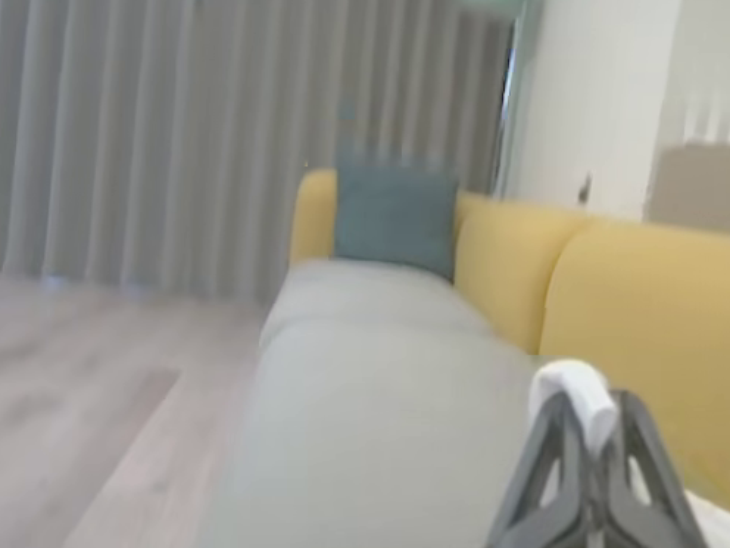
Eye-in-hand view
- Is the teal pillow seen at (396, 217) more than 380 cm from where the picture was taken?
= No.
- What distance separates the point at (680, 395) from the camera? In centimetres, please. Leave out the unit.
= 96.4
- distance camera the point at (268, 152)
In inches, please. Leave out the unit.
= 147.7
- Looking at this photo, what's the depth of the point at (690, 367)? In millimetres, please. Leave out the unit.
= 944
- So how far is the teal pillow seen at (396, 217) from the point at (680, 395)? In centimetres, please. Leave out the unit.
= 192.7
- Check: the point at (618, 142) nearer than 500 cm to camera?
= Yes.
